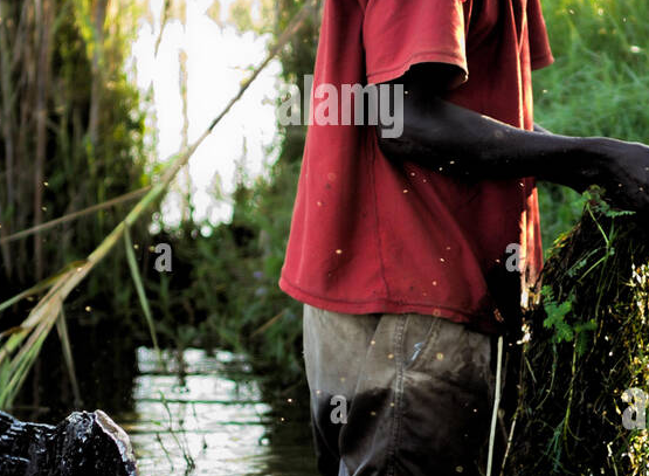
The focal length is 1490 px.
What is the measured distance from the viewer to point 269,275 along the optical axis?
6187 mm

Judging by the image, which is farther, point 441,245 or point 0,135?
point 0,135

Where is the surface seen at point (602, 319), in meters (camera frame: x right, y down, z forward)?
(0.58, 0.17, 3.12)

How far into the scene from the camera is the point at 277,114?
658 centimetres

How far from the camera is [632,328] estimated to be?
315cm

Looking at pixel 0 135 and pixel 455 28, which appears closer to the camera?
pixel 455 28

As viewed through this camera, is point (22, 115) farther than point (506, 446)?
Yes

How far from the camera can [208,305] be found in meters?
6.69

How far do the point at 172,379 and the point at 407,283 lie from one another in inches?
119

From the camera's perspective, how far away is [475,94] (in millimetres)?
3089

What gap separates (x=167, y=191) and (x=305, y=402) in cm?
166

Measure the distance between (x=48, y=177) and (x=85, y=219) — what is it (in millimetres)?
246

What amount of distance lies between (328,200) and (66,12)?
143 inches

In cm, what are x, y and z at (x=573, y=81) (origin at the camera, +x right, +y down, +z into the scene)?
(98, -62, 584)

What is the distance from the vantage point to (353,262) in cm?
309

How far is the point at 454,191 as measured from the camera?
10.0 feet

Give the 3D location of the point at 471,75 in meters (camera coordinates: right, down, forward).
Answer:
(0.31, -0.34, 3.10)

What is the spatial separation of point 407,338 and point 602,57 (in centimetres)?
302

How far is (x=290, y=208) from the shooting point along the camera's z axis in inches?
243

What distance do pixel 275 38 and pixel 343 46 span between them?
336cm

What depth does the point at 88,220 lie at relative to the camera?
6.57m
